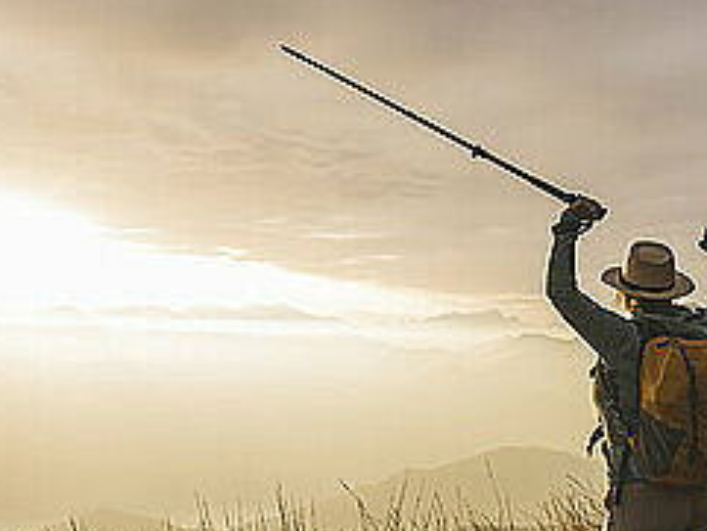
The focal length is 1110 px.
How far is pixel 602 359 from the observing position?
5.22 metres

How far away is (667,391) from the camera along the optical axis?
16.2 feet

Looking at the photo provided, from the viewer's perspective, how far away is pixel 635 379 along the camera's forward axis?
5109 mm

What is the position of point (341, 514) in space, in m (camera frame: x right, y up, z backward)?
(-0.09, -1.59, -7.08)

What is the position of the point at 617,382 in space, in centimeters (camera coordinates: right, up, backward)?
(118, -53, -515)

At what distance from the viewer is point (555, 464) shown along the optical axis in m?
7.66

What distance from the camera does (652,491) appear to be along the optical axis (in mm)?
5035

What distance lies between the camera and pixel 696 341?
5.13 m

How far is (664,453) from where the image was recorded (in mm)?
4971

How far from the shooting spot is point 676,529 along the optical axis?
16.6 feet

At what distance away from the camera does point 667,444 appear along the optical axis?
4.96 meters
